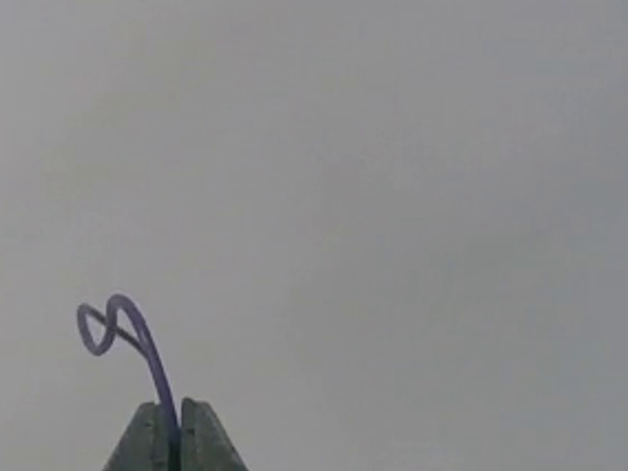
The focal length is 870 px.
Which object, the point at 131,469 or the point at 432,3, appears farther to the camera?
the point at 432,3

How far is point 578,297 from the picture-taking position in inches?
21.87

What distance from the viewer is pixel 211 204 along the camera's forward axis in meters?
0.486

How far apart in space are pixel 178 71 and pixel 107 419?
24.8 cm

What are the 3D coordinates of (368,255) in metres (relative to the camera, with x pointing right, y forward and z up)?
(0.030, 0.519, -0.013)

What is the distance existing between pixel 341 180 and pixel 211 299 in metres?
0.108

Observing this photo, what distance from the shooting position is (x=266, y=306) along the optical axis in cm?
52.9

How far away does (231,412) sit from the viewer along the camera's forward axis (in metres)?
0.571

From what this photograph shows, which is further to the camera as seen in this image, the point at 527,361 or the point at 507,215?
the point at 527,361

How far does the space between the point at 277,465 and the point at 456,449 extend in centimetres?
12.6

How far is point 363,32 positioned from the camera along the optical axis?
450 millimetres

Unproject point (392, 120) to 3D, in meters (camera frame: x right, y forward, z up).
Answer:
(0.040, 0.477, 0.060)

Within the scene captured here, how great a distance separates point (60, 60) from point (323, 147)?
14.6cm

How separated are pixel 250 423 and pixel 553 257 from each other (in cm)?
21.9

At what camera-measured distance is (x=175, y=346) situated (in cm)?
53.7

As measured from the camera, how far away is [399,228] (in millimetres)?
513

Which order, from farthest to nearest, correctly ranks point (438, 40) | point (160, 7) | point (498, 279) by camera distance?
point (498, 279)
point (438, 40)
point (160, 7)

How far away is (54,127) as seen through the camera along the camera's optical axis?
0.446m

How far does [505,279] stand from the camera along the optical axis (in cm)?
54.2

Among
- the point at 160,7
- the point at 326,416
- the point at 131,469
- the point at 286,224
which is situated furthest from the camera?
the point at 326,416

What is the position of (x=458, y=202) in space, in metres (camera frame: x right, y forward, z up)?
(0.080, 0.509, 0.018)

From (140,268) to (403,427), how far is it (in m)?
0.220
